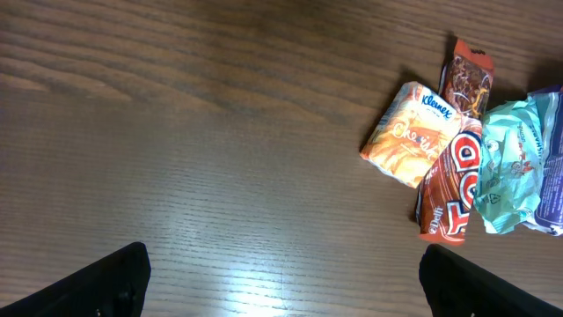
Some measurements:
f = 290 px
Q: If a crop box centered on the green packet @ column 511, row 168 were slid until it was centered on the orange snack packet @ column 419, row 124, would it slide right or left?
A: Left.
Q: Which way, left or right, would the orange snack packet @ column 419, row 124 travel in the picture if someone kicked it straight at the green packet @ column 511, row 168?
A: Right.
